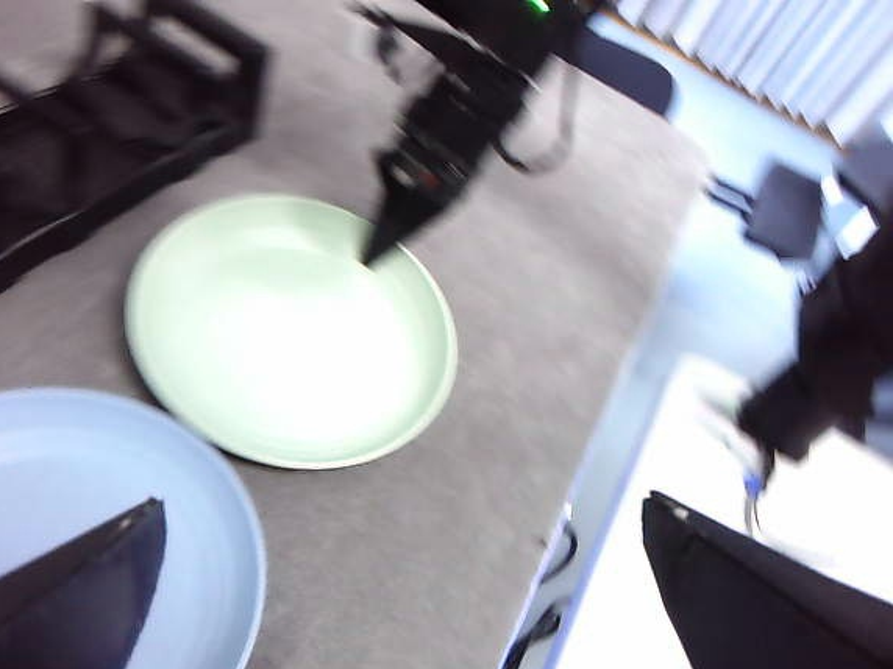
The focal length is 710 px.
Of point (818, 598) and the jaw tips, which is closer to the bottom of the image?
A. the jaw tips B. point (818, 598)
B
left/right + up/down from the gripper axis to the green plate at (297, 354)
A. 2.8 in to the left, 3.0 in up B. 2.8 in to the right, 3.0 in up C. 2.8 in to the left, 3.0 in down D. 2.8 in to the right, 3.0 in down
C
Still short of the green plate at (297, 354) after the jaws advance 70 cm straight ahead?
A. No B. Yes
A
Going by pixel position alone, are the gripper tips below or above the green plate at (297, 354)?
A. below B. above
A
